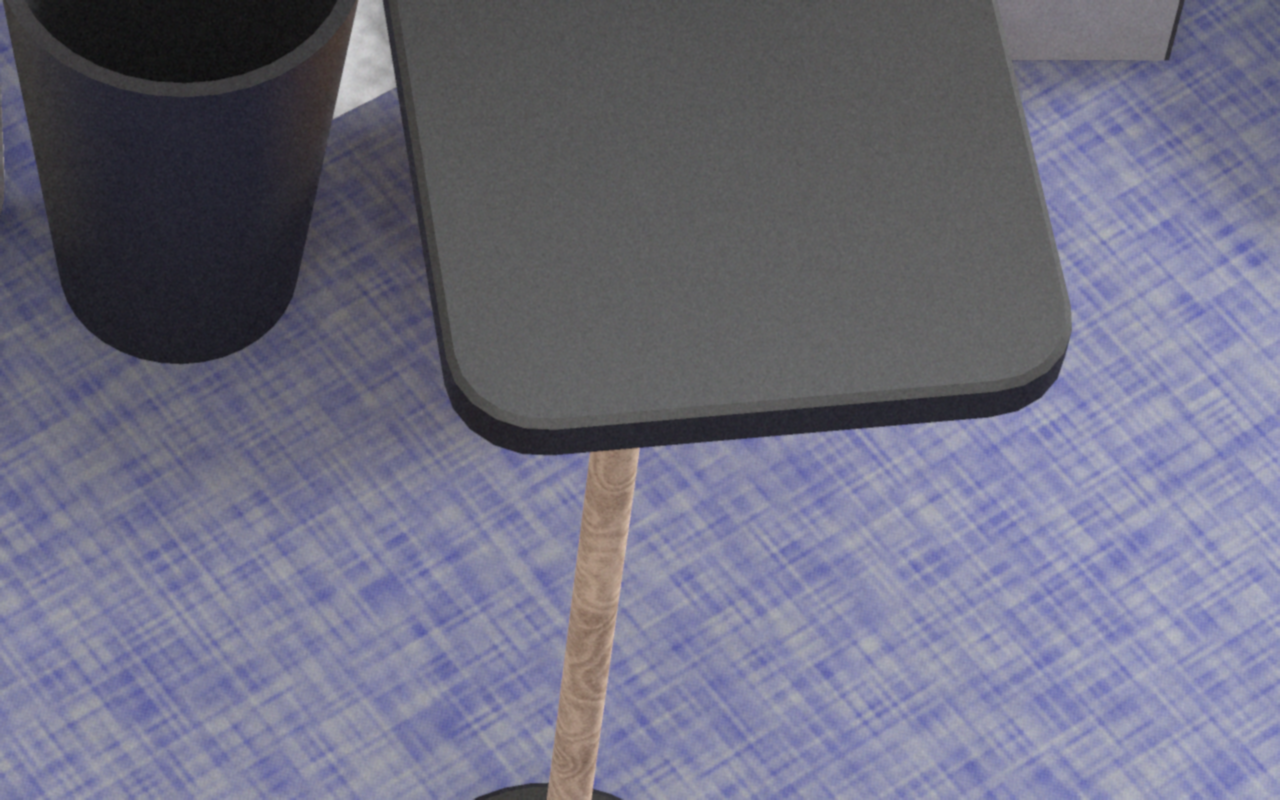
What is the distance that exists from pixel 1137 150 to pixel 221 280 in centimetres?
19.4

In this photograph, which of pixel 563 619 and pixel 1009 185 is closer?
pixel 1009 185

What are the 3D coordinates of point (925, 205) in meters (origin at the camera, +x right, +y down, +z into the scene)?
(0.037, -0.025, 0.685)

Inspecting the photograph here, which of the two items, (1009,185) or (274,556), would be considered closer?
(1009,185)

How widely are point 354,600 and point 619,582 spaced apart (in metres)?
0.15

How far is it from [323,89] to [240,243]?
0.04 meters

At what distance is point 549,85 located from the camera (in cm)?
69.2

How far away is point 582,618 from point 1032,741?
154 mm

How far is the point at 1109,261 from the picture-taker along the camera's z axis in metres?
1.04

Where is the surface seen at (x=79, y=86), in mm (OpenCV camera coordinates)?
(-99, -55, 926)

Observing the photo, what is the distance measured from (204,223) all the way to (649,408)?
309 millimetres

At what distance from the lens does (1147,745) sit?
0.97m

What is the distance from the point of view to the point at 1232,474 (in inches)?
39.80

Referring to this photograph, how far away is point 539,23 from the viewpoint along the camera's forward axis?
0.70m

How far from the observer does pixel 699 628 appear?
982 millimetres

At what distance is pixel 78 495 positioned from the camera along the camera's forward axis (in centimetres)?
98.8

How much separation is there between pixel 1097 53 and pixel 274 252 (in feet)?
0.60

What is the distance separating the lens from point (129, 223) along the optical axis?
0.96 m

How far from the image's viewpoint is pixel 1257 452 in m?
1.01

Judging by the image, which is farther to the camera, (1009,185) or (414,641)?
(414,641)

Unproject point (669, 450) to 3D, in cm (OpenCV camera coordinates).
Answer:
(0.6, 1.0, 100.4)
